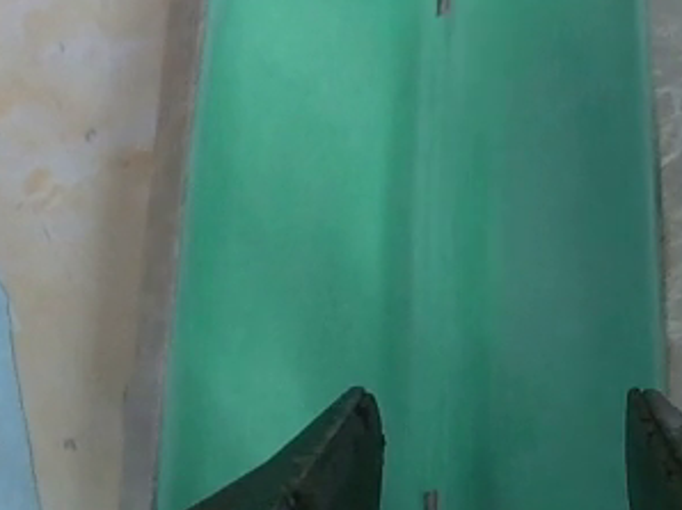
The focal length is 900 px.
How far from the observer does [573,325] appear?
176mm

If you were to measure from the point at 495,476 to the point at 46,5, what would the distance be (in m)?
0.153

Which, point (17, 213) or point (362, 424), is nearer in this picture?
point (362, 424)

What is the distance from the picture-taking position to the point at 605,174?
0.175m

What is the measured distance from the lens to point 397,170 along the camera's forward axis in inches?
8.82

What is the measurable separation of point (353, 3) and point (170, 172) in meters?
0.073

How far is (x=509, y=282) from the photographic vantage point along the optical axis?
19.5 centimetres

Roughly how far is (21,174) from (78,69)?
0.095ft

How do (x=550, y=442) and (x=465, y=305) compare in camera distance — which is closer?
(x=550, y=442)

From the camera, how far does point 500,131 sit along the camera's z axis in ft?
0.675

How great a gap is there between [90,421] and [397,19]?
0.121 m

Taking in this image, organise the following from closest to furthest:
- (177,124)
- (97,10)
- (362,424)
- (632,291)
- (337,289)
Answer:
1. (362,424)
2. (632,291)
3. (177,124)
4. (337,289)
5. (97,10)

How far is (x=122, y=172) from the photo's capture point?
0.221 meters

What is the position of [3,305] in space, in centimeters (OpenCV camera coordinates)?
(-7.2, 1.1, 20.9)

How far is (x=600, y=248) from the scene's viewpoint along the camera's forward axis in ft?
0.569

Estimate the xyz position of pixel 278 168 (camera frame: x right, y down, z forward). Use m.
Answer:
(-0.013, -0.019, 0.208)

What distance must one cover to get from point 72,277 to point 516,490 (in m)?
0.110

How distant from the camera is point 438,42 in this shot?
0.753 feet

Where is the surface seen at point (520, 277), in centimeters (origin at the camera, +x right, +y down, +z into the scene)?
(3.9, 0.5, 19.1)

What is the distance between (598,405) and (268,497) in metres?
0.087

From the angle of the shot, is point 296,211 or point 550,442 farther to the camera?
point 296,211

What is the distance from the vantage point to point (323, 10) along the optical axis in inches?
8.79

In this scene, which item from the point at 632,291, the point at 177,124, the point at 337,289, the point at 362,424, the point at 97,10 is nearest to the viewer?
the point at 362,424
